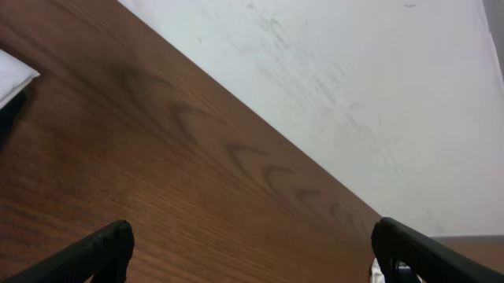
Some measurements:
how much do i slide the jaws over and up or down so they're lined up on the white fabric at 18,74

189mm left / 32mm up

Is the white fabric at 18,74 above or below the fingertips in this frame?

Above

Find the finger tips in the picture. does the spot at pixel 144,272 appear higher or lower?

Lower

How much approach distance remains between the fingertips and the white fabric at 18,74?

Approx. 135mm

